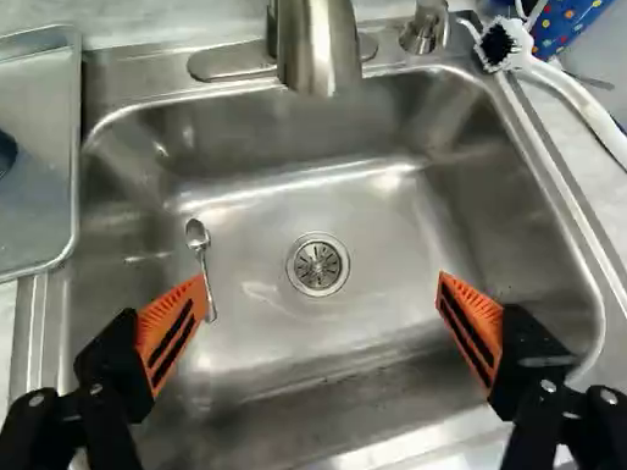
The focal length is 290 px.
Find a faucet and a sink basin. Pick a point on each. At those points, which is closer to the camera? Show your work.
Faucet: at (316, 20), depth ≈ 16.0 cm
Sink basin: at (283, 219), depth ≈ 55.5 cm
Comparison: 16.0 < 55.5
Closer: faucet
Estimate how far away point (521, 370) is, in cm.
10.9
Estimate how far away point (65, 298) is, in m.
0.287
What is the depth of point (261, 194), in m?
0.557
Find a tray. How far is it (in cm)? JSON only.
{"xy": [31, 195], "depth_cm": 31.2}
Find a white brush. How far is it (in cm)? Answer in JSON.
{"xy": [582, 104], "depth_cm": 39.2}
